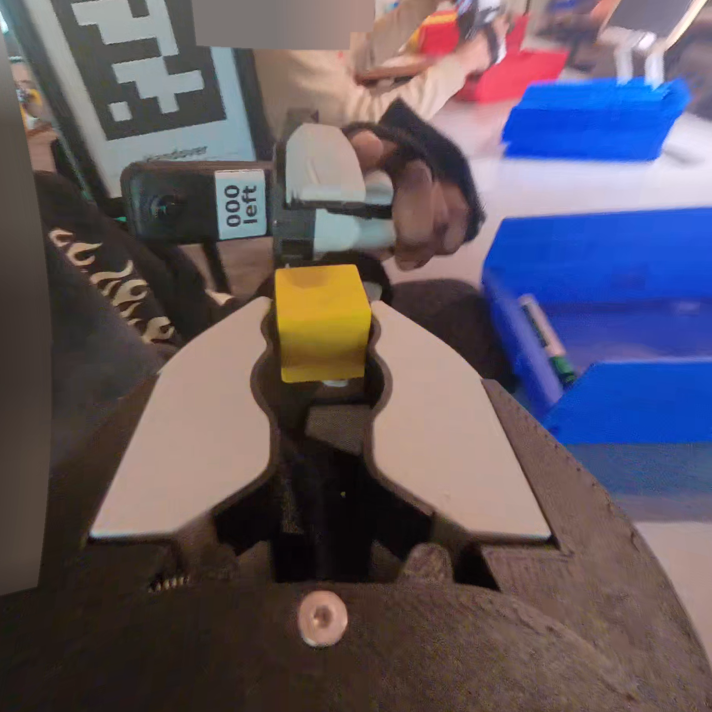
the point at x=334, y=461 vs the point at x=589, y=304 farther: the point at x=589, y=304
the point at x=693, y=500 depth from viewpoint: 31 cm
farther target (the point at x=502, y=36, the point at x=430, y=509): the point at x=502, y=36
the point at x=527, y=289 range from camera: 47 cm
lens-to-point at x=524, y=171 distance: 82 cm
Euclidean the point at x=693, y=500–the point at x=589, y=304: 23 cm
